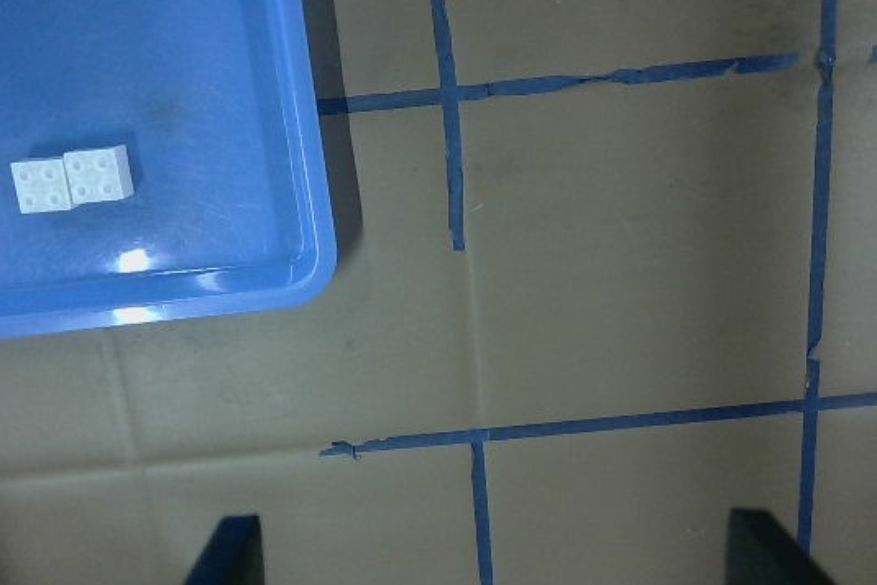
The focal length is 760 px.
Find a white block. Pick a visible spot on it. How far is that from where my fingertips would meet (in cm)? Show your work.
Where the fingertips would meet: at (490, 530), depth ~ 16.0 cm
White block: at (99, 171), depth ~ 46.8 cm
Forward = object depth - fingertip depth = 46.8 - 16.0 = 30.8 cm
Right of the fingertips ~ -21.7 cm
Down from the fingertips ~ -10.9 cm
Straight-line distance = sqrt(forward**2 + right**2 + down**2) = sqrt(30.8**2 + (-21.7)**2 + (-10.9)**2) = 39.2 cm
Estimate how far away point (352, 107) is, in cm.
47.8
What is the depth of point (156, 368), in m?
0.521
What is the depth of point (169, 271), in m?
0.503
